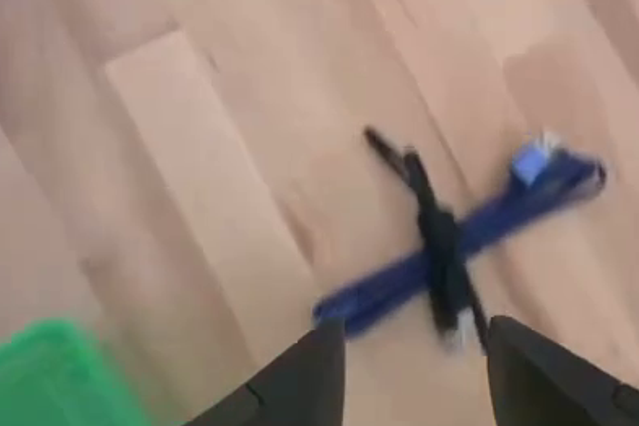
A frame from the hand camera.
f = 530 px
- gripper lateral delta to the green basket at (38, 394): Left 15.9 cm.
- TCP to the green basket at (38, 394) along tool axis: 9.8 cm.
